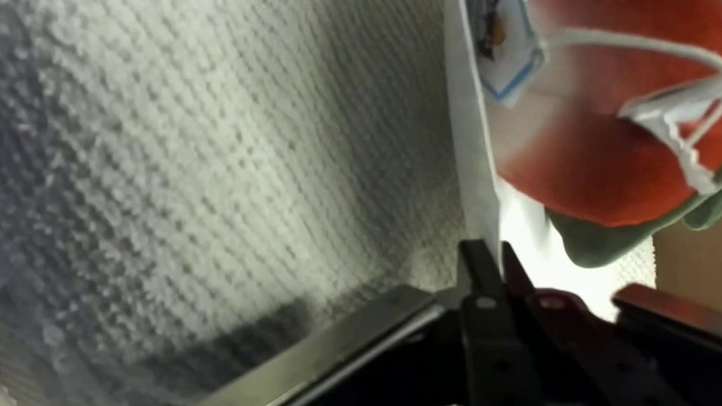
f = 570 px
camera range to the blue-bordered tag at pixel [504, 16] = 151 millimeters
camera range to point [90, 137] = 104 millimeters
camera range to point [13, 240] = 111 millimeters
camera range to point [334, 207] = 149 millimeters
camera range to point [487, 323] = 111 millimeters
camera range to point [264, 88] = 132 millimeters
point [90, 137] to point [334, 207] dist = 62 millimeters
Euclidean the blue-bordered tag at pixel [504, 16]–point [487, 323] = 85 millimeters
